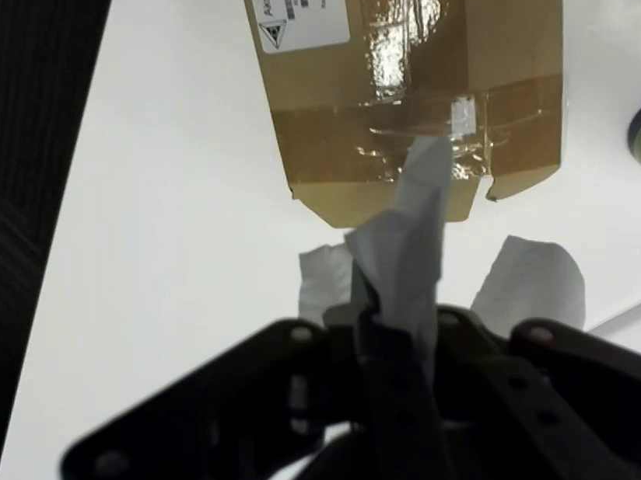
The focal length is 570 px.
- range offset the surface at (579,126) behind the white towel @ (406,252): 9.4 in.
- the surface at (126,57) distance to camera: 14.6 in.
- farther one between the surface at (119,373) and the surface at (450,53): The surface at (119,373).
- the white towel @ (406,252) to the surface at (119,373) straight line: 18.4 in.
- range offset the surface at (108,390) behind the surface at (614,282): 4.5 in.
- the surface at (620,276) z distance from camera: 16.9 in.
